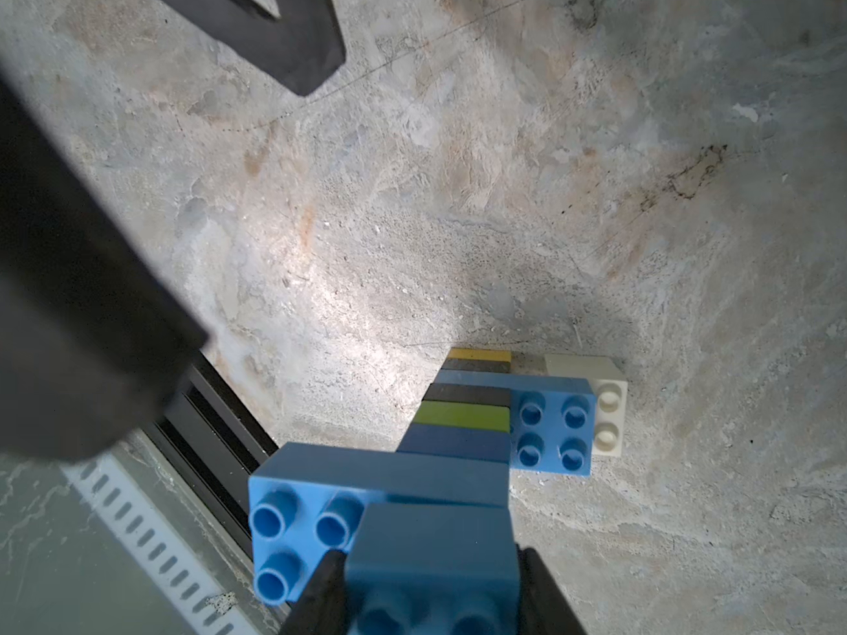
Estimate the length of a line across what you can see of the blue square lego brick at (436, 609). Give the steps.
True size ≈ 3.0 cm
Edge pixels: (348, 607), (516, 611)
Size in the image = √((516 − 348)² + (611 − 607)²) = 168 px
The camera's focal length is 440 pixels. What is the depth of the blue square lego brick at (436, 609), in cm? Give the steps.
Depth = focal length × true size / size in the image = 440 × 3.0 / 168 = 7.9 cm
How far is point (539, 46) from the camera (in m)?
0.197
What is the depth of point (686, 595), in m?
0.239
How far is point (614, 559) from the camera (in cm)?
24.1
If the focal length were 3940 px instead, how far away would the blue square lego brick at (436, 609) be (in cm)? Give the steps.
Depth = focal length × true size / size in the image = 3940 × 3.0 / 168 = 70.4 cm
